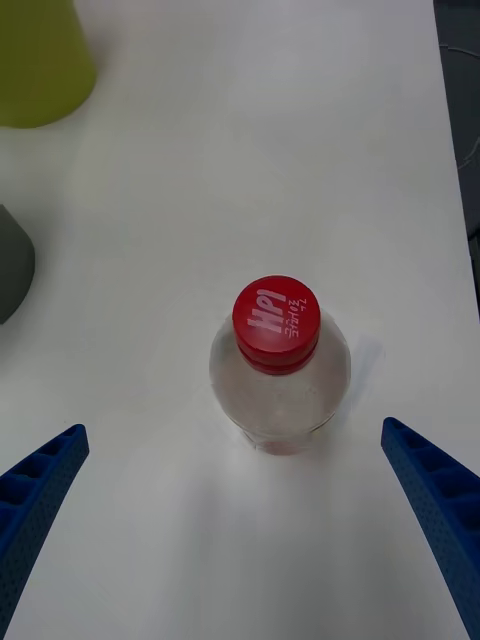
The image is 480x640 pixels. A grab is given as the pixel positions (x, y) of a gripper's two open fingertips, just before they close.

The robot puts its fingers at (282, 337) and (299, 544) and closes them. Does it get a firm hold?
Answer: No

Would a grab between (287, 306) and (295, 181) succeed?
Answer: No

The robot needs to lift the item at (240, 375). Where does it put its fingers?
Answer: [[243, 265], [303, 440]]

